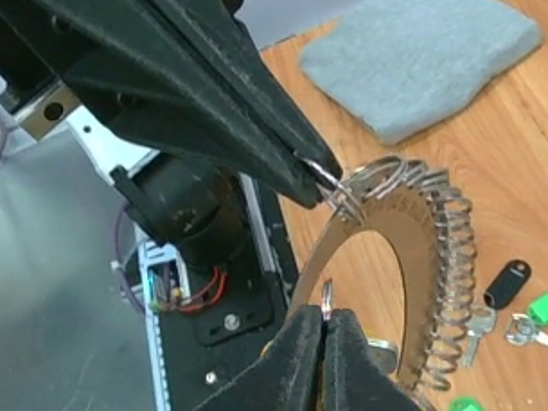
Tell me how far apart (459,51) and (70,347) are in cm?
46.5

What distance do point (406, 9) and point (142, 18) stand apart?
0.624 meters

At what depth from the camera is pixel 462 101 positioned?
65.2 centimetres

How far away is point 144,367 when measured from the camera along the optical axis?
0.629 meters

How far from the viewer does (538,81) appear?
0.647 m

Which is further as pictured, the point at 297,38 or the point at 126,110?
the point at 297,38

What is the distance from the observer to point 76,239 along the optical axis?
752mm

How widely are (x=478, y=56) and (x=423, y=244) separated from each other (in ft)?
1.718

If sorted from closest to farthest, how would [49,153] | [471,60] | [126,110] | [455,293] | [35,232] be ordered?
[455,293] < [126,110] < [471,60] < [35,232] < [49,153]

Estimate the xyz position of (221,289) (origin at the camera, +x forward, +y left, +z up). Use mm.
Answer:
(636, 45, -76)

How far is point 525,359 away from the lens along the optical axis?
0.505 m

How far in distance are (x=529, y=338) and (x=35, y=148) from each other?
2.009 ft

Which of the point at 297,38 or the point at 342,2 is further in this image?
the point at 342,2

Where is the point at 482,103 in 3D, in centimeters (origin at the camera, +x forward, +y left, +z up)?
(65.6, -20.0, 9.8)

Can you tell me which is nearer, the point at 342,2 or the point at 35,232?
the point at 35,232

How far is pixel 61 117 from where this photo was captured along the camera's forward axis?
0.737 feet

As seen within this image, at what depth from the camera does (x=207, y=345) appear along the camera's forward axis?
61.1 centimetres

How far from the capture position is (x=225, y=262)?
0.643 meters

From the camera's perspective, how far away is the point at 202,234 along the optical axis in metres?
0.604

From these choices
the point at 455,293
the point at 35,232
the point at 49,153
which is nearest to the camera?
the point at 455,293

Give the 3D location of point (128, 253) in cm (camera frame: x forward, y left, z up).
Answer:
(71.3, 14.2, -4.9)

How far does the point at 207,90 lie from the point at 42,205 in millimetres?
682

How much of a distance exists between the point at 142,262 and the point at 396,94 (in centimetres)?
29.5
